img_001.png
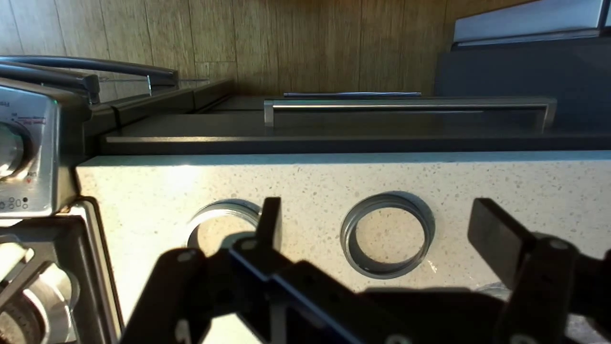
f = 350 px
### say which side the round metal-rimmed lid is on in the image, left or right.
Right

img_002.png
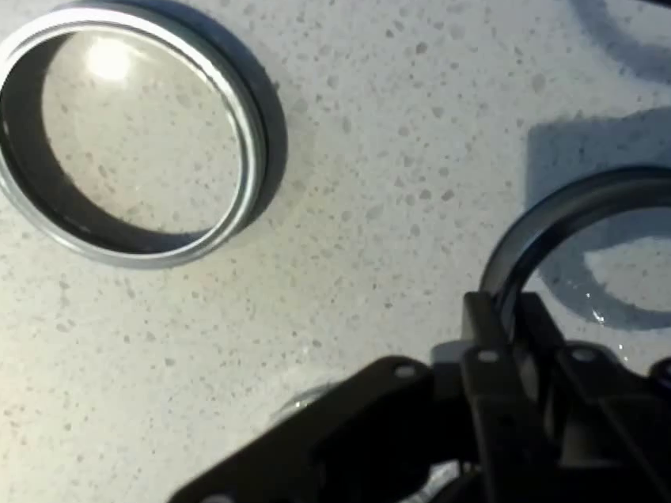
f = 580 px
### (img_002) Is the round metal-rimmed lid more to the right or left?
Left

